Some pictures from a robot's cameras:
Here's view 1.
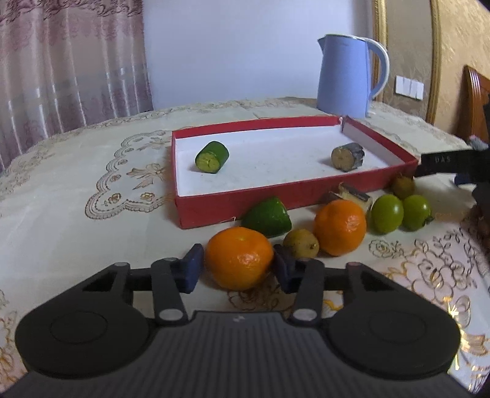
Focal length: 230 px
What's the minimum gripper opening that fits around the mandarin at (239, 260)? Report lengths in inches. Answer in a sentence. I'd say 1.6 in.
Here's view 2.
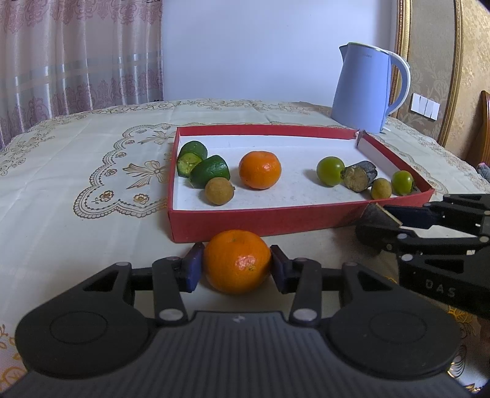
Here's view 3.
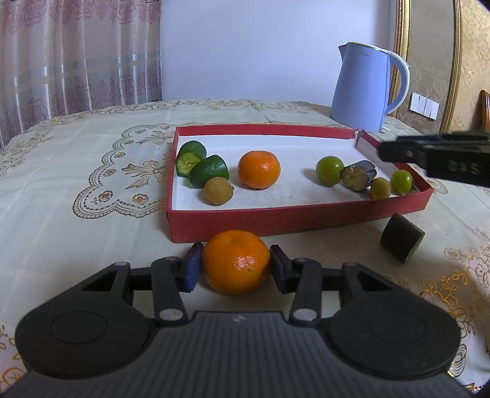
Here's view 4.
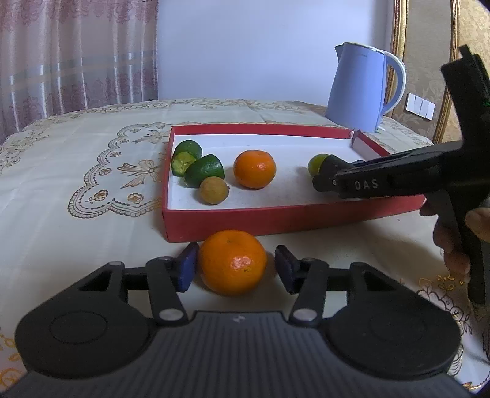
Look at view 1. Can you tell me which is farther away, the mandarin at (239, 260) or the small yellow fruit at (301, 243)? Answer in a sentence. The small yellow fruit is the farther one.
